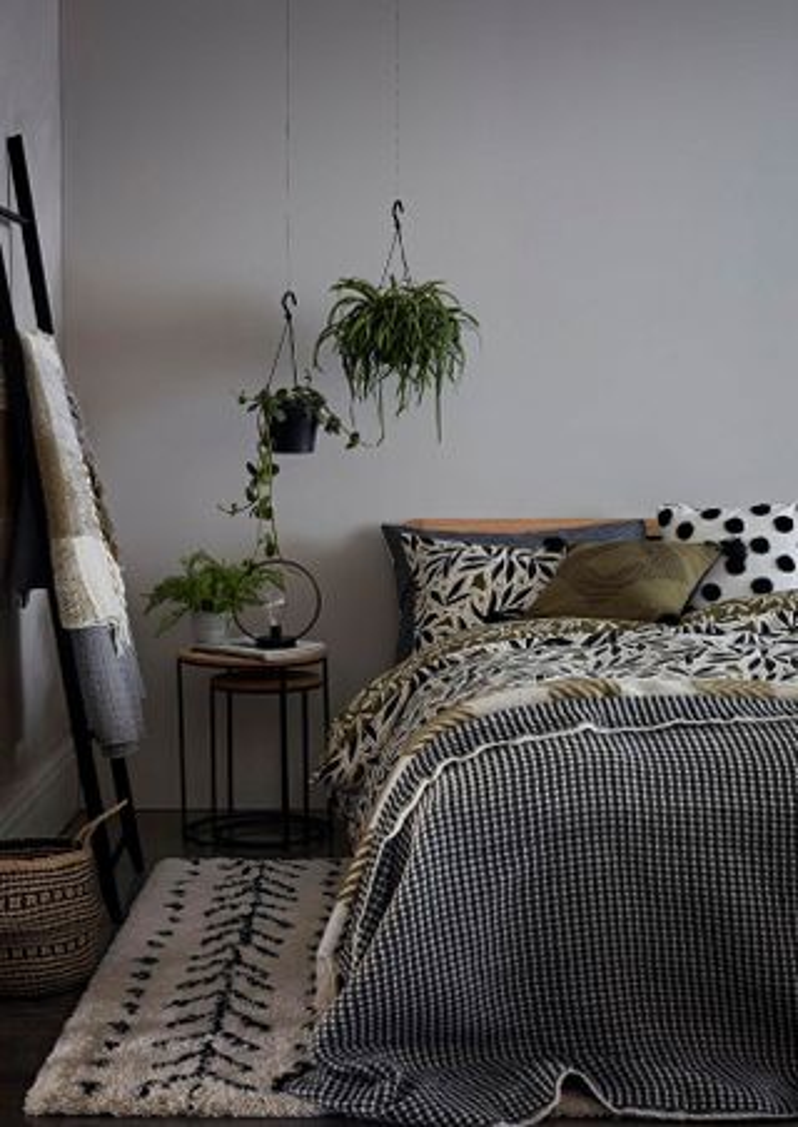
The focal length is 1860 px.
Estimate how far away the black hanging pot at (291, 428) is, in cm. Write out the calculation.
Opposite edges: (294, 401), (294, 455)
Real size ~ 15.9 cm
Apparent size = 455 - 401 = 54 px
Depth = focal length * real size / apparent size = 1860 * 15.9 / 54 = 547.7 cm
